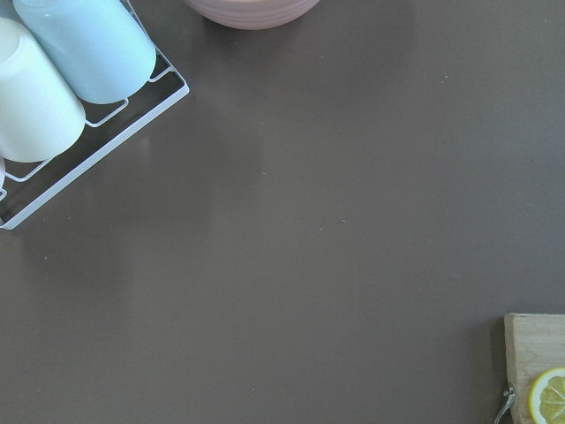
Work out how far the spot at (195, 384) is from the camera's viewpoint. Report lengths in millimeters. 369 mm.
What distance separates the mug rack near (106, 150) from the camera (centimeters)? 40.4 cm.
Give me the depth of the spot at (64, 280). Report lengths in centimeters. 38.8 cm.
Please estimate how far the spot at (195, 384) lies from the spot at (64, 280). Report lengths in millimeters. 158 mm.
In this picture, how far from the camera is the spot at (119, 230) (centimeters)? 39.5 cm.
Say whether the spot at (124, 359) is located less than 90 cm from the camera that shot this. Yes.
